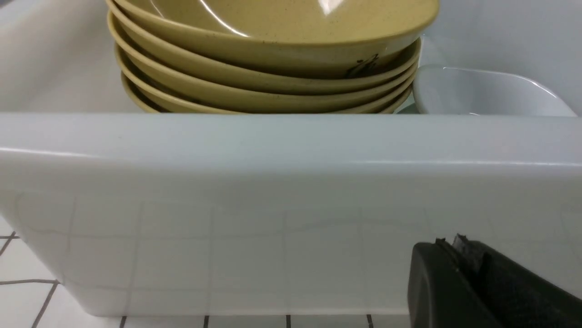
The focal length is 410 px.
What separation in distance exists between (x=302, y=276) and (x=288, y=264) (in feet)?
0.049

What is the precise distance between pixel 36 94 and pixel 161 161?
0.141 m

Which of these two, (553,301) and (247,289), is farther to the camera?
(247,289)

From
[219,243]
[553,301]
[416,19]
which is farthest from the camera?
[416,19]

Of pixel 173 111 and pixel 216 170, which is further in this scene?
pixel 173 111

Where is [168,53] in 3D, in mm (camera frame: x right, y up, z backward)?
(-66, 61, -220)

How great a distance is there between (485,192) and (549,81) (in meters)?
0.272

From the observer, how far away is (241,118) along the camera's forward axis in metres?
0.134

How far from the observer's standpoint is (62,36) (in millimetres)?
244

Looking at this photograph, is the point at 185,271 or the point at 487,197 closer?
the point at 487,197

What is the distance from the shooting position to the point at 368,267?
0.604ft

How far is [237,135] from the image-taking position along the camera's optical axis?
5.05 inches

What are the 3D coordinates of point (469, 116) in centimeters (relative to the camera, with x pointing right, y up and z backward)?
(5.9, 1.8, -13.9)

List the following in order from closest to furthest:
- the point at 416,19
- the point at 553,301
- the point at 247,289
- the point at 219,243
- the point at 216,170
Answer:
1. the point at 553,301
2. the point at 216,170
3. the point at 219,243
4. the point at 247,289
5. the point at 416,19

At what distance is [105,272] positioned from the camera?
7.55 inches

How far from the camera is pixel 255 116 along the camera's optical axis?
13.5 cm

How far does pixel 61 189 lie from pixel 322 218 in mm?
86

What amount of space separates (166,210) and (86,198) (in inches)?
1.03

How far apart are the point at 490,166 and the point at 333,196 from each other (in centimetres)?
4.8

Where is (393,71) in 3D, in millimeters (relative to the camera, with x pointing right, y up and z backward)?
(58, 56, -237)

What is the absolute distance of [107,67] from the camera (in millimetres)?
298

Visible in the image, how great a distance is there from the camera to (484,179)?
0.127m

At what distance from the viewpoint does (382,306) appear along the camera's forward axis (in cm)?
23.1
